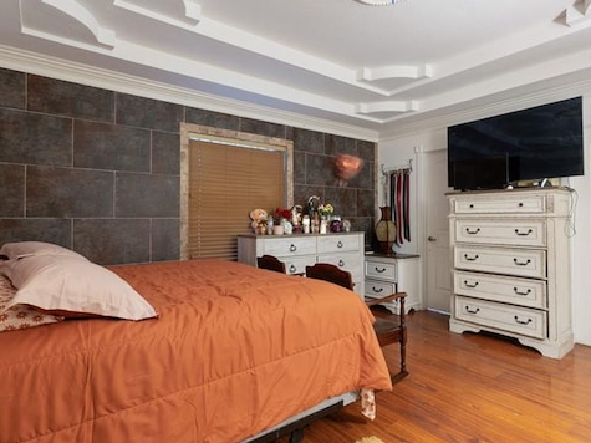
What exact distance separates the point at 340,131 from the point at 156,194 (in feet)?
8.64

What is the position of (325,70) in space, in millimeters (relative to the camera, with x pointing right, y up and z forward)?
(295, 1494, 3270)

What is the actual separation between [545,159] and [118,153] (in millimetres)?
3954

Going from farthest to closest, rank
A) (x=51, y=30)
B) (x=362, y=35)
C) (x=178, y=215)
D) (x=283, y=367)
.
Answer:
(x=178, y=215)
(x=362, y=35)
(x=51, y=30)
(x=283, y=367)

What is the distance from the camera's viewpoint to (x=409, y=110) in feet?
13.3

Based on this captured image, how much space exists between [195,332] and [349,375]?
94cm

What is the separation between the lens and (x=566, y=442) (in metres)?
1.87

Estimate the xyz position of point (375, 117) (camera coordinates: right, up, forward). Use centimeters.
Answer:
(104, 136, 435)

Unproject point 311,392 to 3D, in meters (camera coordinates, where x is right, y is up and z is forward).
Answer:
(0.08, -0.86, 1.71)

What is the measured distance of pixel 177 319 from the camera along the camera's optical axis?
1420 mm

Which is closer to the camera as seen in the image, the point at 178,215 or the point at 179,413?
the point at 179,413

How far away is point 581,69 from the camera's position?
283 centimetres

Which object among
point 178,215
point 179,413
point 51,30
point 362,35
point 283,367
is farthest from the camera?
point 178,215

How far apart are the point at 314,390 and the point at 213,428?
0.54 metres

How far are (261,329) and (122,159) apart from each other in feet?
7.44

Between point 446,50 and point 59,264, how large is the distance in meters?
3.39

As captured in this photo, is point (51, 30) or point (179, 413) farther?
point (51, 30)

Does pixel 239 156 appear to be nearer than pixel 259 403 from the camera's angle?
No

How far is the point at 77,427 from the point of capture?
1.13 m

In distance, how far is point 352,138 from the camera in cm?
482

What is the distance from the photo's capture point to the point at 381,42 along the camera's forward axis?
291 centimetres

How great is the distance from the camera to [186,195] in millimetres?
3344

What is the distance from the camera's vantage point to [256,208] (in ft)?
12.8
